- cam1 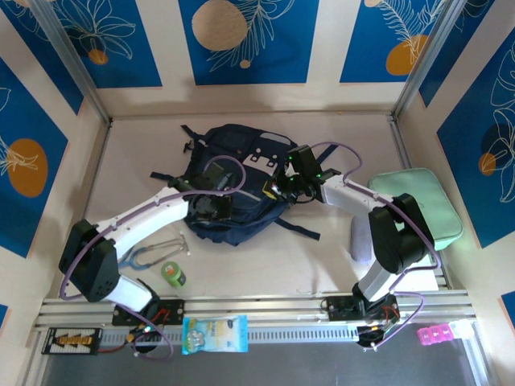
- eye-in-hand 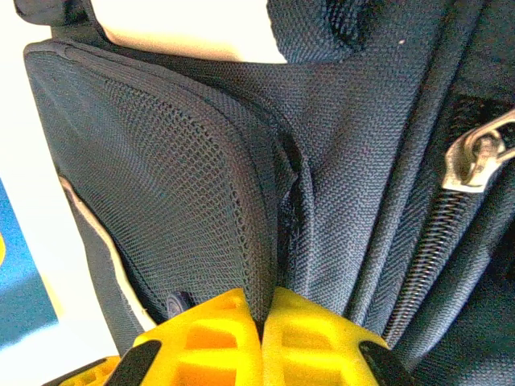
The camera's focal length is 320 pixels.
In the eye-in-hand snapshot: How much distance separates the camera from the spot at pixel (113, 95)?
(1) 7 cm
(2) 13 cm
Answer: (2)
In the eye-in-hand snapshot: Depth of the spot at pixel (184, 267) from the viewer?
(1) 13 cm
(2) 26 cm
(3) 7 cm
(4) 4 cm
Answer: (1)
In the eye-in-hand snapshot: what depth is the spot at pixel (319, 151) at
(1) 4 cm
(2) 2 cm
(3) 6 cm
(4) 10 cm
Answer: (4)
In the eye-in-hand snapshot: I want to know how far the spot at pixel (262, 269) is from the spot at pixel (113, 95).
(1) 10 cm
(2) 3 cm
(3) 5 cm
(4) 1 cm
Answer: (1)
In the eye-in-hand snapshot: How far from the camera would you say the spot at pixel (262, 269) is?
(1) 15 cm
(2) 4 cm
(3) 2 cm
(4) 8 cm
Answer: (4)
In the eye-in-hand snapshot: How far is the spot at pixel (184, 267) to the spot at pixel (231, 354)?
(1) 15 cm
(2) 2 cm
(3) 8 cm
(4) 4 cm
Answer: (3)
